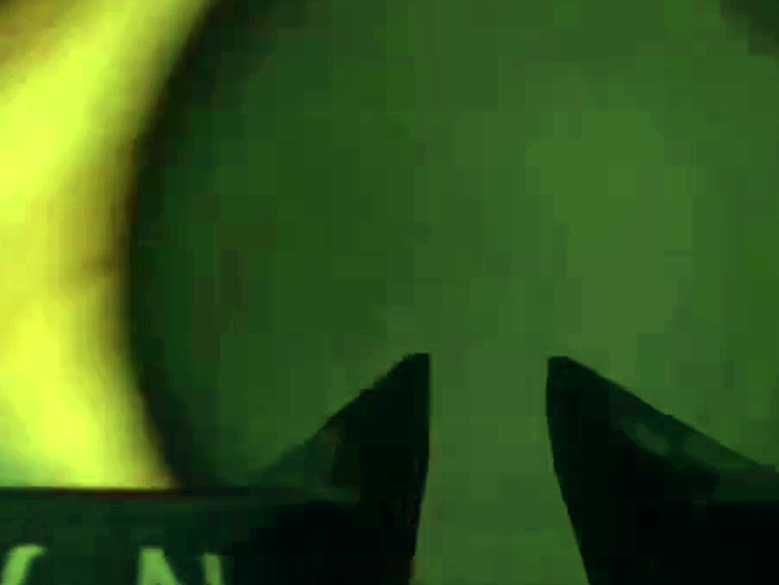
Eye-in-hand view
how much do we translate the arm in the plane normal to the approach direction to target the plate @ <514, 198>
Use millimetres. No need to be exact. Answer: right: 12, up: 21
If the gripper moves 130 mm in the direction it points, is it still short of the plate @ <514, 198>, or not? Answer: No
